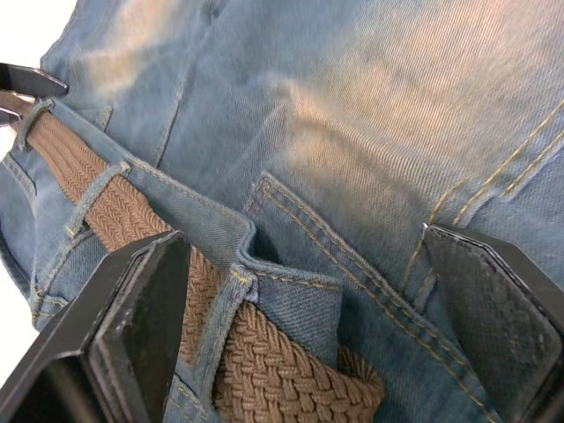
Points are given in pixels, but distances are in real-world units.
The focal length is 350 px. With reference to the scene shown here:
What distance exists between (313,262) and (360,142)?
0.143 feet

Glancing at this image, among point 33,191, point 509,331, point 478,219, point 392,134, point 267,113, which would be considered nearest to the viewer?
point 509,331

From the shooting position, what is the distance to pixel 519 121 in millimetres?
100

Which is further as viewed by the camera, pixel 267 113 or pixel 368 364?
pixel 267 113

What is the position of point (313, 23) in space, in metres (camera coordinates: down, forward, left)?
(-0.083, 0.155, -0.014)

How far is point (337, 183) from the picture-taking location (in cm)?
11.9

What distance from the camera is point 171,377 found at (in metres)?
0.075

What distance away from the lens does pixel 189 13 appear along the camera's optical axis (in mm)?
221

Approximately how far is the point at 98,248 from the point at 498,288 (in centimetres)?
14.9

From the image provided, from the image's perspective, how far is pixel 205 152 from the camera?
167 millimetres

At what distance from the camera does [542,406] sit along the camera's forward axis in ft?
0.200

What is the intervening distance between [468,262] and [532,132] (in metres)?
0.049

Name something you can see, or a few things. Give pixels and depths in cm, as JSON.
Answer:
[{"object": "braided strap", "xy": [264, 370], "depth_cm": 8.7}]

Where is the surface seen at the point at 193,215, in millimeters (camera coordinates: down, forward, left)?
(3, 139, 35)

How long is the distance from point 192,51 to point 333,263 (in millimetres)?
152

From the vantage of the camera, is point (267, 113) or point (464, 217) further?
point (267, 113)

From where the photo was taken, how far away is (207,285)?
0.113 meters

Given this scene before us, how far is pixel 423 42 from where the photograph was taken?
0.121m
